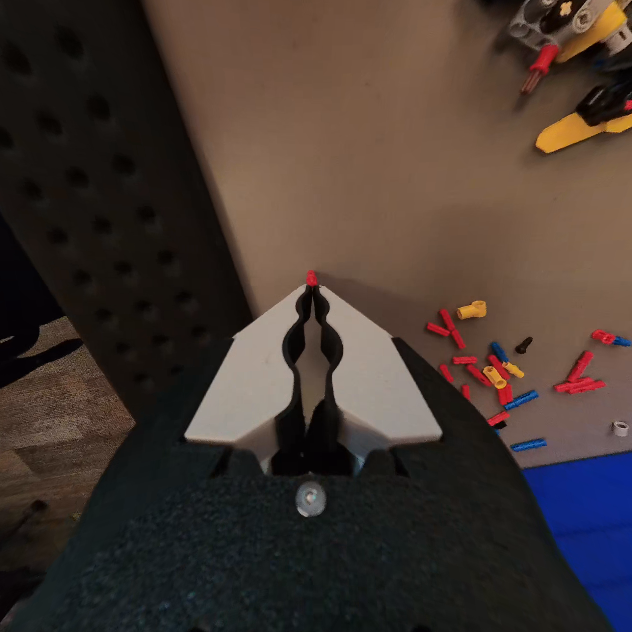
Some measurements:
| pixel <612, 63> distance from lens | 11cm |
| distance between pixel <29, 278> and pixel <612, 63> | 47cm |
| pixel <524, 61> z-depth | 12cm |
